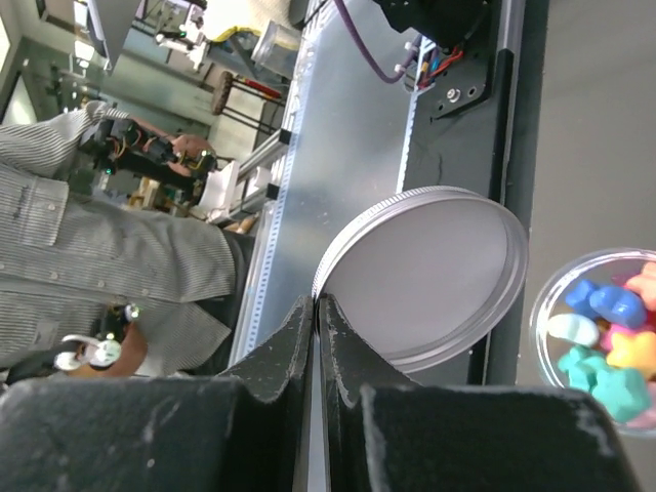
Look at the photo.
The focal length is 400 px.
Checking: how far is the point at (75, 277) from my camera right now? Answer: Estimated at 84.4 centimetres.
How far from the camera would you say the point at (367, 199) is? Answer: The depth is 50.7 centimetres.
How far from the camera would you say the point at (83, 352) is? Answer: The depth is 79.5 centimetres.
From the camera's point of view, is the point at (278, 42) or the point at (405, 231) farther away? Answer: The point at (278, 42) is farther.
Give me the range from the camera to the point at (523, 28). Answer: Somewhere near 37.0 centimetres.
